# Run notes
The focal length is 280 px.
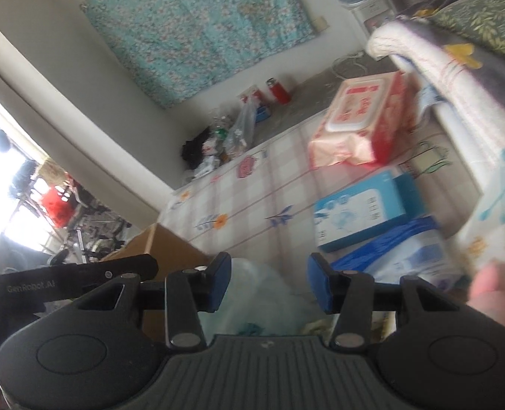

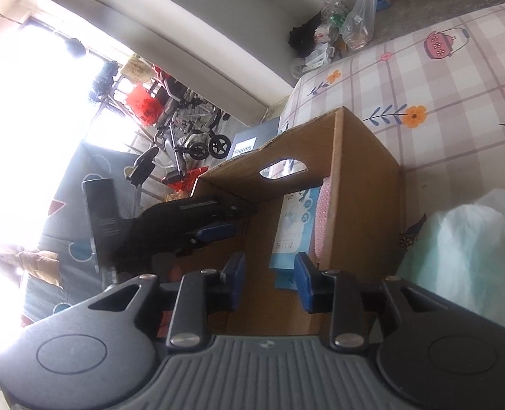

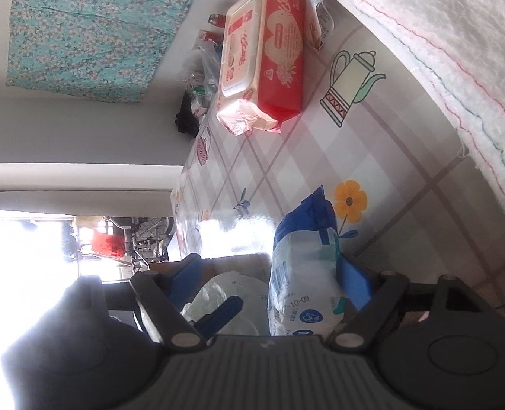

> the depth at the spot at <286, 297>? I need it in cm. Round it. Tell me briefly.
Approximately 12cm.
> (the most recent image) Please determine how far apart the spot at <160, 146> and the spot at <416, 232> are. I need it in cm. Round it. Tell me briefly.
~192cm
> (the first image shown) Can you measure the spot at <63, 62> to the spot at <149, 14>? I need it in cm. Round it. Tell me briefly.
About 69cm.
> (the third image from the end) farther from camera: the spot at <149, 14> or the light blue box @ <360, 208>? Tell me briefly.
Farther: the spot at <149, 14>
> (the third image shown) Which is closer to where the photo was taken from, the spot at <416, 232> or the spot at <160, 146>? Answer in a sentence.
The spot at <416, 232> is closest.
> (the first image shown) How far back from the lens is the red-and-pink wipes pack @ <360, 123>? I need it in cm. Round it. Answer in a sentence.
I'd say 38cm.
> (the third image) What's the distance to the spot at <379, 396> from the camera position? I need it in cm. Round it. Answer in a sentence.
Its depth is about 4cm.
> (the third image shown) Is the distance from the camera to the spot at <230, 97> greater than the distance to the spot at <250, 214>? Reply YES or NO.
NO
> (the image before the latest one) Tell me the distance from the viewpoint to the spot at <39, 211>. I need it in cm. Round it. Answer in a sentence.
It's 206cm away.
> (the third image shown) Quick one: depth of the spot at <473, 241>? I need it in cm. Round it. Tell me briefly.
13cm from the camera.
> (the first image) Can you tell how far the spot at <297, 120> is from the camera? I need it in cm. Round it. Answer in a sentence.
I'd estimate 154cm.
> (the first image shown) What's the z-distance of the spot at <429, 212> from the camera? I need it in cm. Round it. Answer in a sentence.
I'd estimate 29cm.
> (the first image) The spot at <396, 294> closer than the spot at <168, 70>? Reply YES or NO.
YES
